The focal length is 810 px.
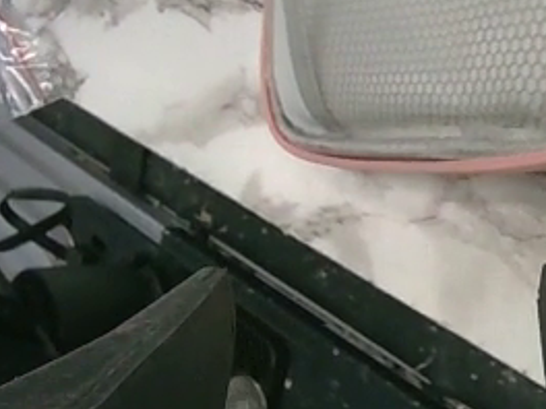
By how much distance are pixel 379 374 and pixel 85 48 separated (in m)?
0.278

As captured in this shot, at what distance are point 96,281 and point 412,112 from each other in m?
0.211

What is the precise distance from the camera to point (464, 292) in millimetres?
284

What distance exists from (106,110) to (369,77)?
0.816ft

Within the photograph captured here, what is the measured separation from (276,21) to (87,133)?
0.231 meters

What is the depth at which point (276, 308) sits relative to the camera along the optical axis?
368 mm

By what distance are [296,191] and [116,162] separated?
0.177m

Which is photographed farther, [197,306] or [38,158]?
[38,158]

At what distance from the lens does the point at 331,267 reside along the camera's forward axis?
1.127 feet

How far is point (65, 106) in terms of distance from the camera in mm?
535

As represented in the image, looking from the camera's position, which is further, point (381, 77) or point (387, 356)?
point (387, 356)

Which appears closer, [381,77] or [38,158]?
[381,77]

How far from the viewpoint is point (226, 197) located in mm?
411

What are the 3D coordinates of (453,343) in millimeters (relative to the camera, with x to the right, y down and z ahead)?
(66, 51, 294)

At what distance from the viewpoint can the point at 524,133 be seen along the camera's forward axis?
195 millimetres

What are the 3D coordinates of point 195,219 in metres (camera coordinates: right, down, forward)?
(-0.039, 0.008, 0.438)

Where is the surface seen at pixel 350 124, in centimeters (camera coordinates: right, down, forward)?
(2.7, -2.8, 28.1)

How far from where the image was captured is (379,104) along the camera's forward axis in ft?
0.843

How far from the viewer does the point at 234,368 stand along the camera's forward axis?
375 mm

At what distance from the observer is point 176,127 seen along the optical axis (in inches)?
16.58

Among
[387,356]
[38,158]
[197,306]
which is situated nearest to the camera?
[197,306]

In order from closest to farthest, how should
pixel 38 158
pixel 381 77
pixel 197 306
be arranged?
pixel 197 306
pixel 381 77
pixel 38 158

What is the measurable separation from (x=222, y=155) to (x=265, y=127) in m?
0.034
